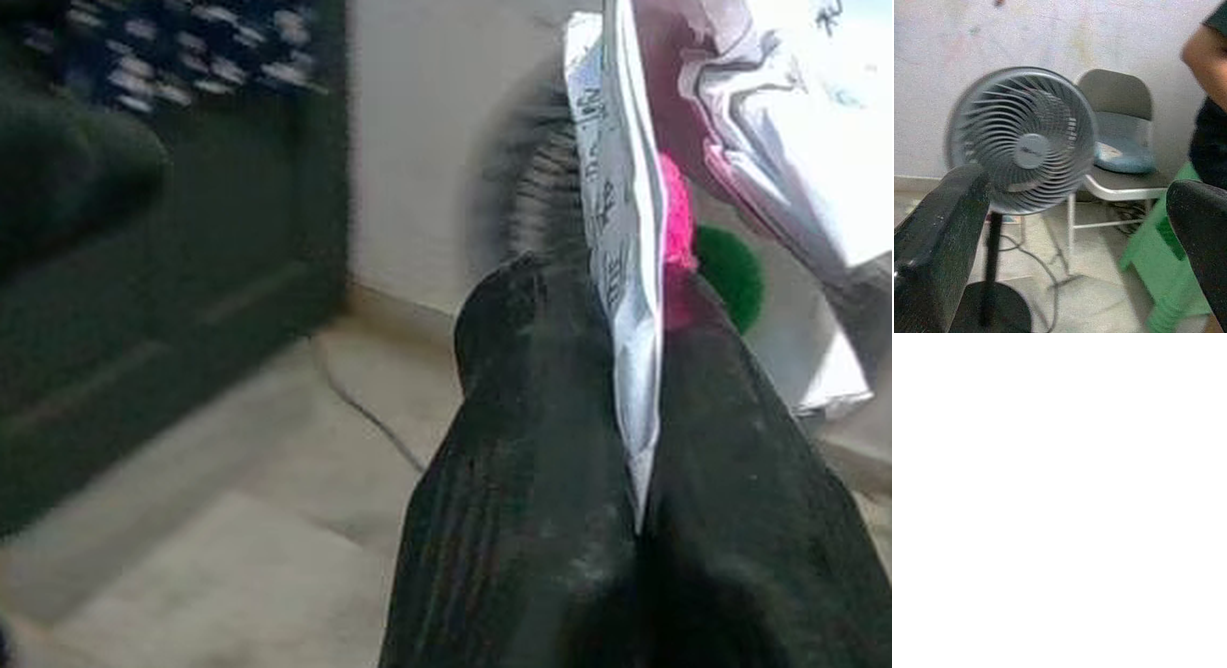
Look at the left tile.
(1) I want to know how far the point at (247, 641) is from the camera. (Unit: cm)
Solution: The point at (247, 641) sits about 104.3 centimetres away.
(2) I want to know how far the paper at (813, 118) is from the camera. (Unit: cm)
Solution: The paper at (813, 118) sits about 9.9 centimetres away.
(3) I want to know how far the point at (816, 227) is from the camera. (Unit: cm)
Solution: The point at (816, 227) sits about 9.2 centimetres away.
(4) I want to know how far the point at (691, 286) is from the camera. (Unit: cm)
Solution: The point at (691, 286) sits about 8.6 centimetres away.
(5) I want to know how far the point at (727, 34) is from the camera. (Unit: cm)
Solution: The point at (727, 34) sits about 10.3 centimetres away.
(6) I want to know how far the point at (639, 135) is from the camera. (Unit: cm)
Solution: The point at (639, 135) sits about 7.9 centimetres away.
